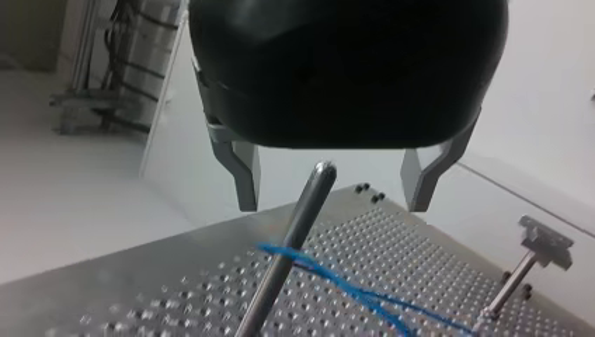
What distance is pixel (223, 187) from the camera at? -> 146.6 centimeters
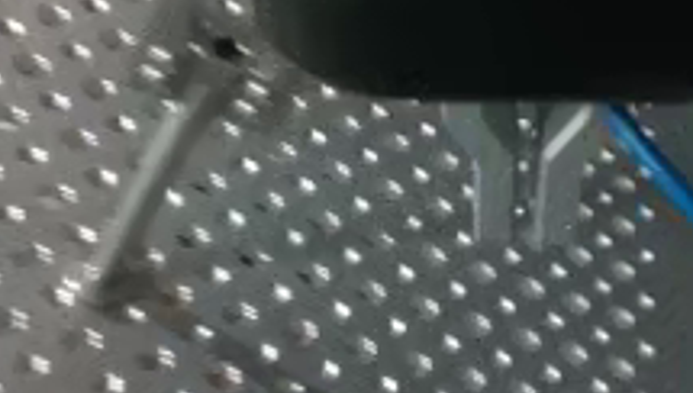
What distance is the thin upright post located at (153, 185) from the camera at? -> 23.5 centimeters
